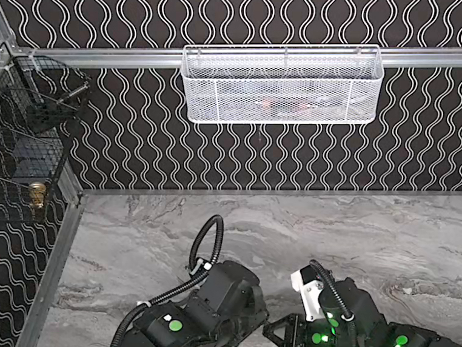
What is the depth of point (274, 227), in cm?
114.6
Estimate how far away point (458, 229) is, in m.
1.155
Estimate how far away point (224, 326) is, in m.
0.618
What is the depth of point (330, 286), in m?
0.580
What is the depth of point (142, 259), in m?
1.097
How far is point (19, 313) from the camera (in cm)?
101.0
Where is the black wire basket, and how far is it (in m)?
(5, 160), 0.948 m
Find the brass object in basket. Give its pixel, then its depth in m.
(37, 188), 0.826 m
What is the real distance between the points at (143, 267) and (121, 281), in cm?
6.1
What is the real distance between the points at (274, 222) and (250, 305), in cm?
57.2
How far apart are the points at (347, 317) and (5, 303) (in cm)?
75.9
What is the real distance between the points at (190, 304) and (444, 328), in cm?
62.5
